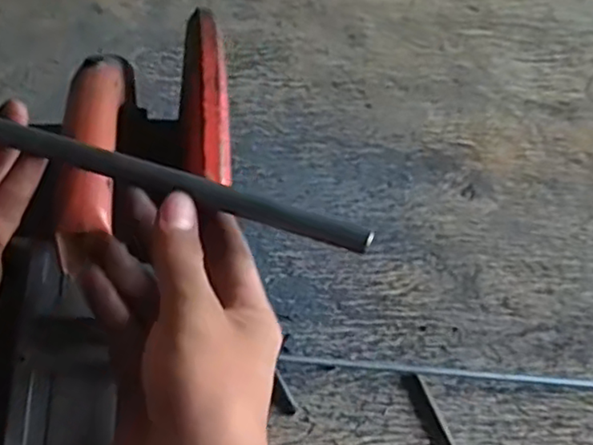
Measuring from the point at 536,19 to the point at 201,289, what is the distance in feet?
4.570

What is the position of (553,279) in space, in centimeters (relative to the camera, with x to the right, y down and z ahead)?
(37.3, 9.8, 105.7)

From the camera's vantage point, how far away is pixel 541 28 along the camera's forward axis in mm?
1466

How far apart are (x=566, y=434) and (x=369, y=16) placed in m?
0.869

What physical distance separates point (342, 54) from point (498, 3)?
0.372m

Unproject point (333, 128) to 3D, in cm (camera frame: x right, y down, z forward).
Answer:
(5.1, -15.2, 119.0)

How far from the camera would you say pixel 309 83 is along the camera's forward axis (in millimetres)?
1252

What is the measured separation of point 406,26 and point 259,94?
0.359m

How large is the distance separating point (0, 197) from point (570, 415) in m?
0.850

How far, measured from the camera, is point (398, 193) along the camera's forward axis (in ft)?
3.664

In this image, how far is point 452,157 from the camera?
1188mm

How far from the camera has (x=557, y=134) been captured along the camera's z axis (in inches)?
49.75

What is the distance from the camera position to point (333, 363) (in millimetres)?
891

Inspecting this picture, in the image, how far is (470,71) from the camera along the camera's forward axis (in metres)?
1.330

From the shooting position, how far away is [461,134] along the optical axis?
4.026 feet

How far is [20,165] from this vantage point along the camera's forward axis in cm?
28.2

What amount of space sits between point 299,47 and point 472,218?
1.538 ft

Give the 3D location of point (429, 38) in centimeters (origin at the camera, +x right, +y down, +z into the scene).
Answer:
(23.5, -33.5, 137.8)
